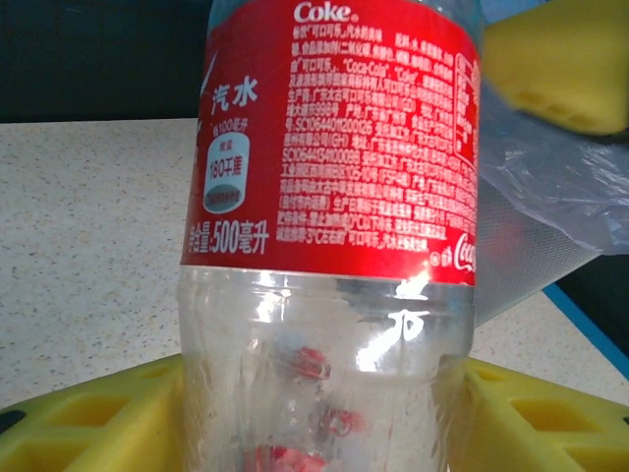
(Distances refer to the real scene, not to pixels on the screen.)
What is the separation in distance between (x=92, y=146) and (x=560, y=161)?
0.43 meters

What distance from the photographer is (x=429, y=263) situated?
6.0cm

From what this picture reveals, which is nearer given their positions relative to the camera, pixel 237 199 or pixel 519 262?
pixel 237 199

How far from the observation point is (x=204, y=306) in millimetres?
64

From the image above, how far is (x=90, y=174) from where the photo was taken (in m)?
0.39

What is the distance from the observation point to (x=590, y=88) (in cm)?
14.0

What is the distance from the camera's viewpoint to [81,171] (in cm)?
38.3

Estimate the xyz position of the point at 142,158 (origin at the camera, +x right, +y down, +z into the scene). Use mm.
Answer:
(-193, -86, 429)

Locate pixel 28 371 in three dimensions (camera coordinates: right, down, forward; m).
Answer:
(-0.196, 0.093, 0.260)

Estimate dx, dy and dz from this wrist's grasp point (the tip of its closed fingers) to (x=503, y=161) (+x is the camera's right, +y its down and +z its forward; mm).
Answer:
(111, -78, 132)

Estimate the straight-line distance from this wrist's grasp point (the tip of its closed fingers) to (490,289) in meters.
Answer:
0.27

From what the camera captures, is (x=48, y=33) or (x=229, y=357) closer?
(x=229, y=357)

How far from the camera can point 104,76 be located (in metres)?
0.41

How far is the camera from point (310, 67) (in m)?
0.06

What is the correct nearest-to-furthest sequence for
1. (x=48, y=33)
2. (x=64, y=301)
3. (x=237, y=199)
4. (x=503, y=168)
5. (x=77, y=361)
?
(x=237, y=199) < (x=503, y=168) < (x=77, y=361) < (x=64, y=301) < (x=48, y=33)

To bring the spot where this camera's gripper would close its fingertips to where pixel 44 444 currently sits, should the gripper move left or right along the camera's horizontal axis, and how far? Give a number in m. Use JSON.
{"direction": "left", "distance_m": 0.042}

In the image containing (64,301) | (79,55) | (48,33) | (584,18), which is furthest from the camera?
(79,55)

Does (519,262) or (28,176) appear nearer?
(519,262)

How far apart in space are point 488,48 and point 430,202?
0.12 metres

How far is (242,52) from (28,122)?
45.3 centimetres

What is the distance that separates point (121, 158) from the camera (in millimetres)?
415

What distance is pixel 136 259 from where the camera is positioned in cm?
34.7

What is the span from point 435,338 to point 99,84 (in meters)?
0.47

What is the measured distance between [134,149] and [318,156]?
0.44m

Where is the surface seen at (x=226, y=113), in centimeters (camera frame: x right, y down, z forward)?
(-1.5, -2.0, 6.4)

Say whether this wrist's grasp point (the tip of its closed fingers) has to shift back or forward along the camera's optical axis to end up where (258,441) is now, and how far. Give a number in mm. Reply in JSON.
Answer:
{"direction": "back", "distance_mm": 34}

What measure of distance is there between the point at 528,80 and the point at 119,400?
0.16 m
